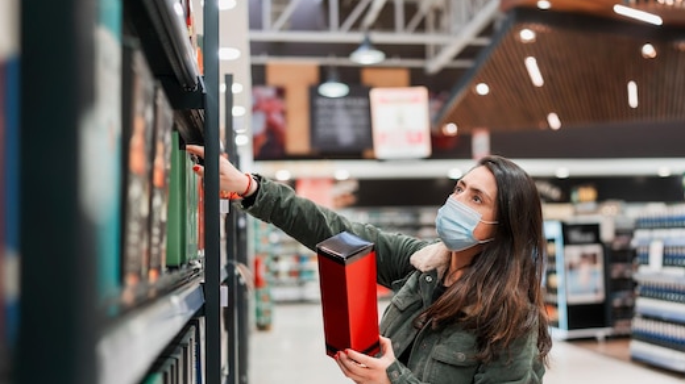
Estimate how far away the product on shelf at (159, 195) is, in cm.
111.2
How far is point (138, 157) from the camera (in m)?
0.908
